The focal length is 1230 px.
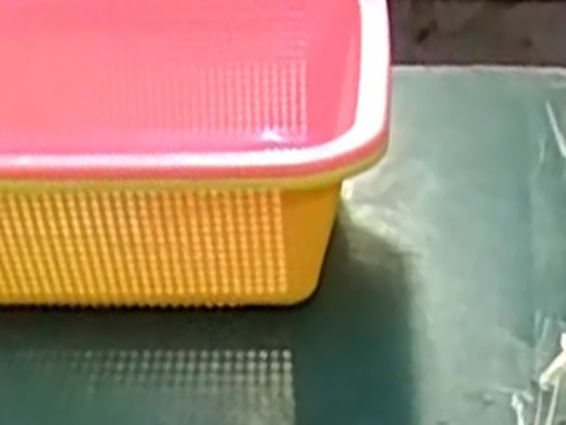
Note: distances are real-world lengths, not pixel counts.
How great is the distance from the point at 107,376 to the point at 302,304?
0.081m

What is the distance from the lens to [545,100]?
0.620 meters

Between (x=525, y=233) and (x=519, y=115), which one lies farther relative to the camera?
(x=519, y=115)

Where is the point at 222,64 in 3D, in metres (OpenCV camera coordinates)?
(-0.029, -0.071, 0.597)

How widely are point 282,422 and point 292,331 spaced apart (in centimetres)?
5.7

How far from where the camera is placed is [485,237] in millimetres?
519

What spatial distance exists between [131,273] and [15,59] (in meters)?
0.161

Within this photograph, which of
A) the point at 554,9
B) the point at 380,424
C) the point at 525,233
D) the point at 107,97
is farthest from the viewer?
the point at 554,9

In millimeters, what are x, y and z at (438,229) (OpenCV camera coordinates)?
(65, 7, 521)

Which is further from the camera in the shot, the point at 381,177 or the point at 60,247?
the point at 381,177

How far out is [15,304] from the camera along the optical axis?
469mm

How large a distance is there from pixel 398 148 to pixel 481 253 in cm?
9.9

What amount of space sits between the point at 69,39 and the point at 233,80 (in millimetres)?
80

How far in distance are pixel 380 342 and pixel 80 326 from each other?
0.371 ft

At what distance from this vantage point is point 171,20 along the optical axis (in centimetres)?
58.4

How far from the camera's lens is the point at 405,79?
658mm

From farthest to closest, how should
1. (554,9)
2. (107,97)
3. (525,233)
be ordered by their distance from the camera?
(554,9) → (107,97) → (525,233)

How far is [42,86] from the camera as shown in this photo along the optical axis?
0.578 meters

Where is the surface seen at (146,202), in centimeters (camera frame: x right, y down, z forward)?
(-4.7, -0.3, 42.5)

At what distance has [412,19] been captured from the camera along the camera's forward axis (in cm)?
213.4

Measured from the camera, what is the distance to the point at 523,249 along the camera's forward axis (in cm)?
51.1

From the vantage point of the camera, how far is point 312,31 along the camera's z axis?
56.2 centimetres

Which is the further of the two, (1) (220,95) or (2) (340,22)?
(1) (220,95)
